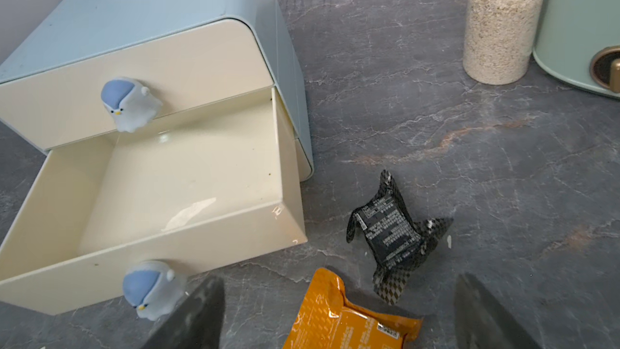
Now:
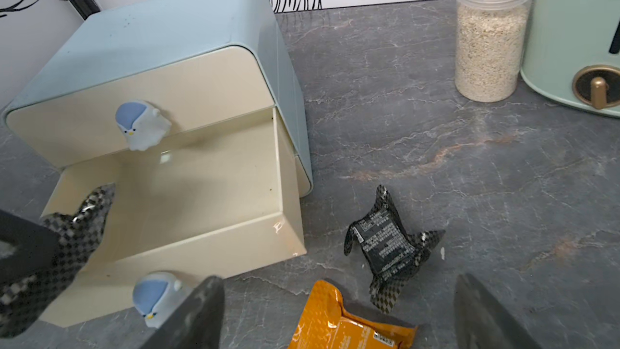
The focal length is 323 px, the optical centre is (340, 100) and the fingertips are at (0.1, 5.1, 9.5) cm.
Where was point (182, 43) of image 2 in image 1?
[172, 15]
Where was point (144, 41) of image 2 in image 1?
[132, 13]
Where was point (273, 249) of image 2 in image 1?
[272, 237]
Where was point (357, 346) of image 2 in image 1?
[360, 337]
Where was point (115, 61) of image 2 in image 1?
[101, 35]
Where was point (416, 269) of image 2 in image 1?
[422, 258]
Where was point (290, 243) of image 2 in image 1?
[290, 231]
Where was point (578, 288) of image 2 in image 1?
[593, 279]
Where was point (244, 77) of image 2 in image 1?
[240, 53]
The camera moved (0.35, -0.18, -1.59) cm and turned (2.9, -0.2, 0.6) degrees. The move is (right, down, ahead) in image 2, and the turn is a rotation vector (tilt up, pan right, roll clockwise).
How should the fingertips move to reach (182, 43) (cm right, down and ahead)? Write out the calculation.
Match in image 1: (172, 15)
Lens distortion: small
Without the rotation = (172, 15) rotated by (-2.9, 0.2, -0.6) degrees = (175, 34)
Disparity in y = 34 - 43 = -9 px, too small to triangulate
Depth: about 22.0 cm
Right of the camera: about -10.8 cm
Down from the camera: about -3.6 cm
Offset = (right, down, depth) - fingertips = (-10.8, -3.6, 22.0) - (0.1, 5.1, 9.5) = (-10.9, -8.7, 12.5) cm
Would closing now pinch that exact spot? no
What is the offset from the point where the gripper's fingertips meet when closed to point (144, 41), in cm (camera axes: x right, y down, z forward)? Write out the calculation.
Match in image 1: (132, 13)
Lens distortion: small
Without the rotation = (132, 13) rotated by (-2.9, 0.2, -0.6) degrees = (135, 33)
Disparity in x = 135 - 144 = -9 px, too small to triangulate
Depth: about 23.6 cm
Right of the camera: about -14.3 cm
Down from the camera: about -4.0 cm
Offset = (right, down, depth) - fingertips = (-14.3, -4.0, 23.6) - (0.1, 5.1, 9.5) = (-14.4, -9.1, 14.1) cm
Would closing now pinch that exact spot? no
